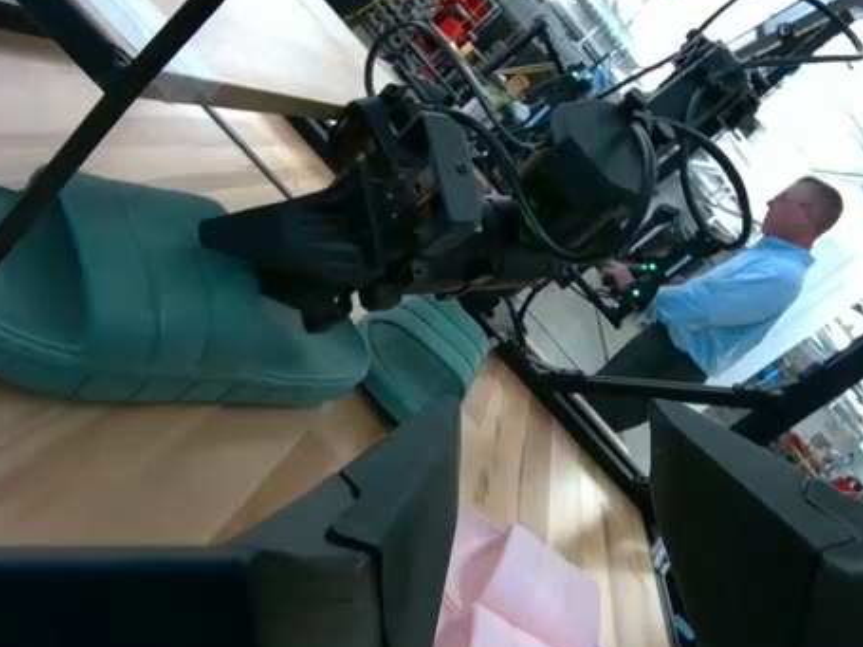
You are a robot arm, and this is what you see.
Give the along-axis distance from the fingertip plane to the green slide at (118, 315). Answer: Roughly 13 cm ahead of the tips.
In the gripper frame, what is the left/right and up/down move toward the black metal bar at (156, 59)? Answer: Move 10 cm left and 7 cm up.
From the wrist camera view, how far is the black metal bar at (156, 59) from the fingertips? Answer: Looks like 15 cm.
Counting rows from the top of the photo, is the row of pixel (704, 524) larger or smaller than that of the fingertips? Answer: The row number is larger for pixel (704, 524).
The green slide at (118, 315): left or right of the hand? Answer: Left!
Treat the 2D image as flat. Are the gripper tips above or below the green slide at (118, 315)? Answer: The gripper tips appear below the green slide at (118, 315) in the 2D image.
